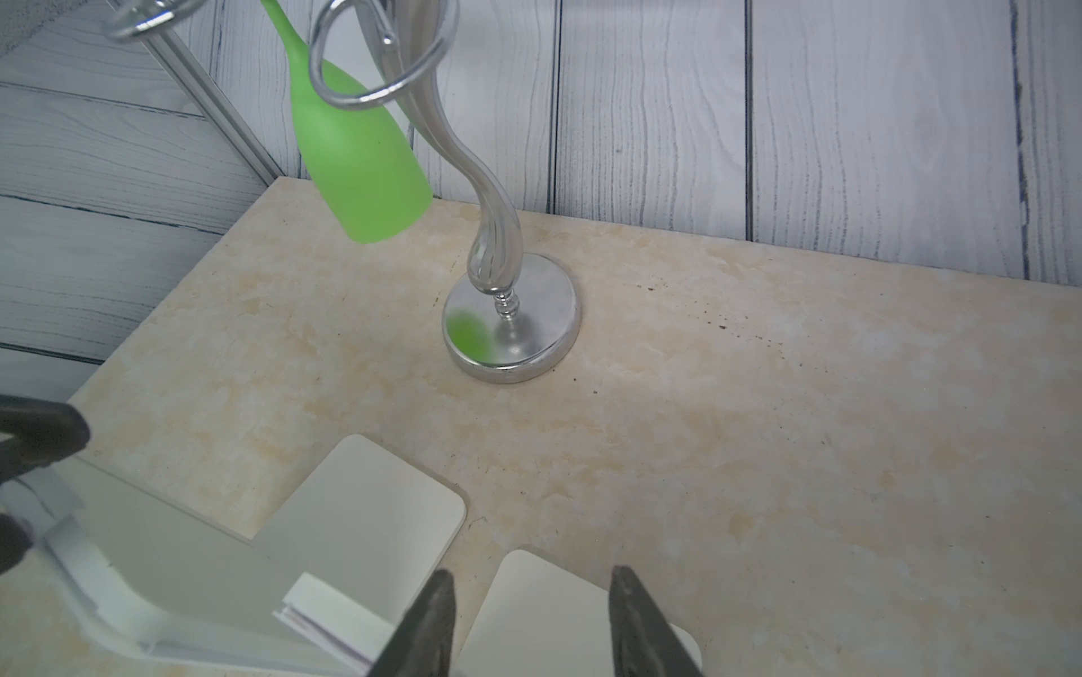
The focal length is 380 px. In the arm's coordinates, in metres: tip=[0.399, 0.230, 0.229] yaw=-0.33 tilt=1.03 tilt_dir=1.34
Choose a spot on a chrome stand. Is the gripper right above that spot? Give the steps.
Chrome stand: pixel (513, 313)
Going straight down, the gripper lands at: (584, 601)
Offset right in the picture ≈ -0.055 m
Offset up in the picture ≈ 0.226 m
Picture right, in the arm's axes = (cos(yaw), sin(yaw)) = (cos(-0.33), sin(-0.33)) = (0.946, -0.324)
Picture up, in the arm's axes = (-sin(yaw), cos(yaw)) = (0.324, 0.946)
Move = offset right × picture right + offset up × picture up = -0.055 × (0.946, -0.324) + 0.226 × (0.324, 0.946) = (0.021, 0.232) m
Target = tip + move = (0.399, 0.230) + (0.021, 0.232) = (0.420, 0.462) m
Length of the move = √(0.021² + 0.232²) = 0.233 m
Lined up (within 0.02 m)? 0.233 ≥ 0.02, so no
